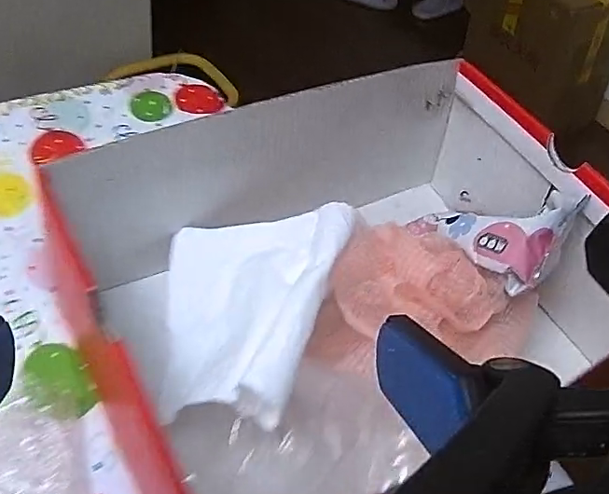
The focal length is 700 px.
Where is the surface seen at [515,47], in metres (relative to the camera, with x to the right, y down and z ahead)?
(0.569, -0.507, 1.732)

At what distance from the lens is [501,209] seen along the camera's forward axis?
0.455 metres

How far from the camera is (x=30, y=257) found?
42.0cm

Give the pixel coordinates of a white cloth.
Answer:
[260, 313]

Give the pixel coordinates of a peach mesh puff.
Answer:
(419,285)

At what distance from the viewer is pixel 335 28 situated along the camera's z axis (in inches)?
84.84

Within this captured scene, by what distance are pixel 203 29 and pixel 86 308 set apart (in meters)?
1.927

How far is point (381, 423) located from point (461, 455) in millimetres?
242

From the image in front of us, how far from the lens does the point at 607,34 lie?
1.647 m

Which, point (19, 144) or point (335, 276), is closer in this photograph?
point (335, 276)

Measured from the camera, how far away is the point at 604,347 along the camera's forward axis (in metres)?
0.397

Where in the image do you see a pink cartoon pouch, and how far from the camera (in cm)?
[512,248], 34.5 cm

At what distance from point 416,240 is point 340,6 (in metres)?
2.072

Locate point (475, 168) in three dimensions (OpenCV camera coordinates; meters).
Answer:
(0.117, -0.051, 0.465)

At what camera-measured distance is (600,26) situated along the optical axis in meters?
1.608

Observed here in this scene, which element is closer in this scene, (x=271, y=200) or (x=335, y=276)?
(x=335, y=276)

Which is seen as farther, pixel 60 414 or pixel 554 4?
pixel 554 4

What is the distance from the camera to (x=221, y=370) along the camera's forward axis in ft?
1.057

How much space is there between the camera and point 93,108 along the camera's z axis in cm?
52.9

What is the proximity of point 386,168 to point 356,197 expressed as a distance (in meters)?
0.028
